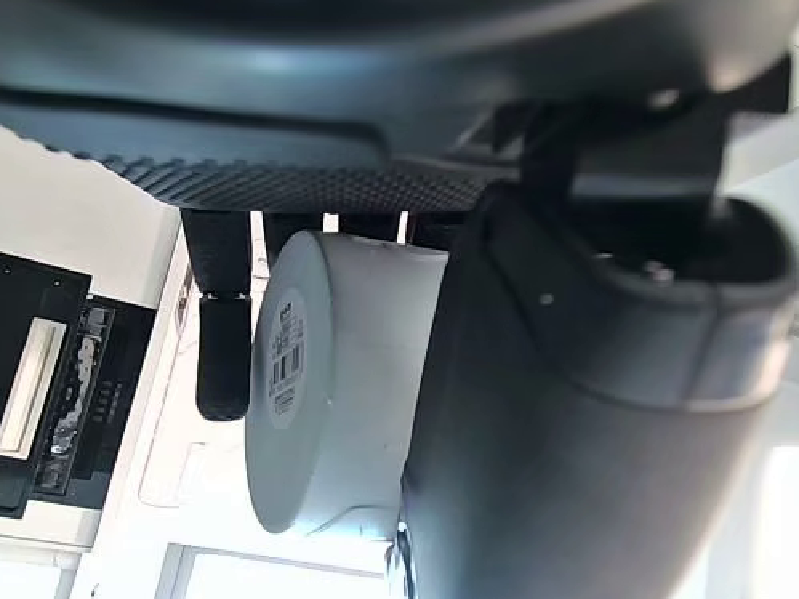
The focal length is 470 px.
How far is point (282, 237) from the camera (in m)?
0.14
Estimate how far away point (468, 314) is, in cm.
5.5
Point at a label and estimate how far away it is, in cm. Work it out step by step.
Position in the image: (287, 335)
Endpoints: (285, 292), (285, 426)
Apparent size = 426 - 292 = 134 px
Actual size ≈ 3.1 cm
Distance from the camera = focal length × actual size / apparent size = 470 × 3.1 / 134 = 10.9 cm
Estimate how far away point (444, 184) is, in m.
0.08
